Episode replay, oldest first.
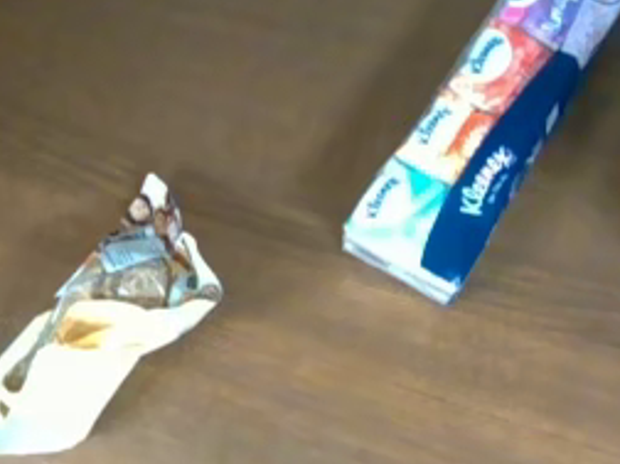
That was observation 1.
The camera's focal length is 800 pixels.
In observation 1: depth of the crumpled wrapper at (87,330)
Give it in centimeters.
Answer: 45.1 centimetres
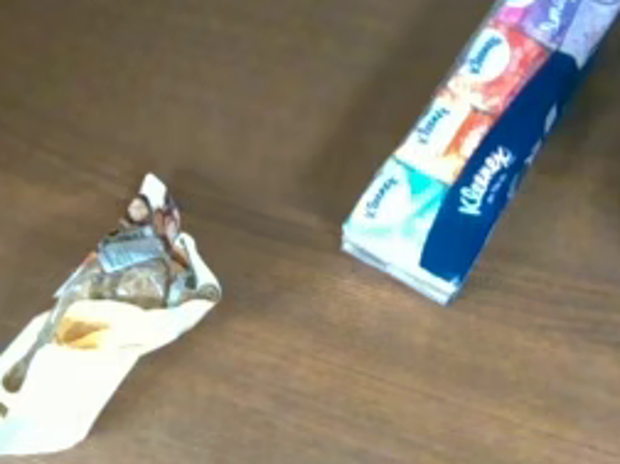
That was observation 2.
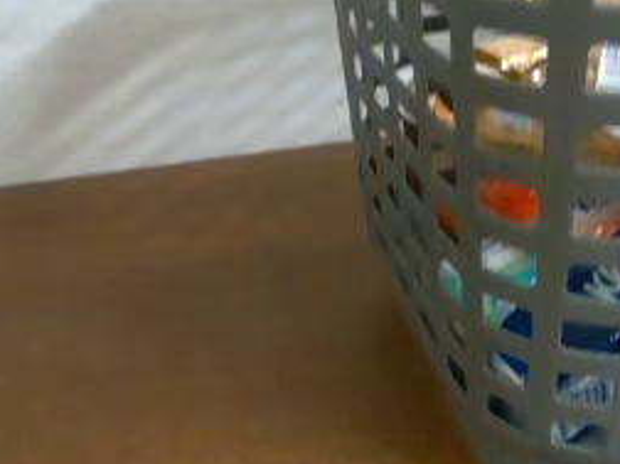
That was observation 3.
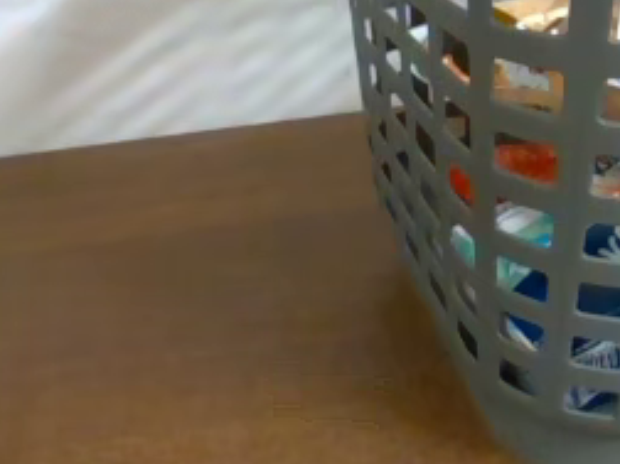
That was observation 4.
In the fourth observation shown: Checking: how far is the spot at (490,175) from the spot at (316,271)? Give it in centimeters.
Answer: 20.6 centimetres
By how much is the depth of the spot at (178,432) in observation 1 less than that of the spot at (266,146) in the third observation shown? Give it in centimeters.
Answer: 14.6 centimetres
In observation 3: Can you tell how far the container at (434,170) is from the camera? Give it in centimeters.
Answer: 27.5 centimetres
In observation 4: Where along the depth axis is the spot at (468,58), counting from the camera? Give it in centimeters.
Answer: 24.3 centimetres
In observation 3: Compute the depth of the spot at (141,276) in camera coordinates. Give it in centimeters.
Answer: 48.3 centimetres
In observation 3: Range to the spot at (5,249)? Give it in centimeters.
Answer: 51.9 centimetres
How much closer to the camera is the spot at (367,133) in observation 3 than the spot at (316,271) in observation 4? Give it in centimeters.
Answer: 6.4 centimetres
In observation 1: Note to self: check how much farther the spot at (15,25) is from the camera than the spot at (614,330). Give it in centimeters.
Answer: 9.2 centimetres
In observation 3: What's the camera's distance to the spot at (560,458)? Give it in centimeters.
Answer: 29.5 centimetres
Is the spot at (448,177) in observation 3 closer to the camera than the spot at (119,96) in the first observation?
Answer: yes
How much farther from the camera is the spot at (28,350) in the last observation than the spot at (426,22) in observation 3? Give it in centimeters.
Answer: 14.0 centimetres
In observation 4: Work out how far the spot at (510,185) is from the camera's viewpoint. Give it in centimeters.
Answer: 24.3 centimetres
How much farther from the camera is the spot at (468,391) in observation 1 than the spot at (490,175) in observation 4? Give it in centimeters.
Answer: 23.6 centimetres
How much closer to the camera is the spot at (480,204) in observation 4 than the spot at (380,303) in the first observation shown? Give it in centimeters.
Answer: 24.3 centimetres
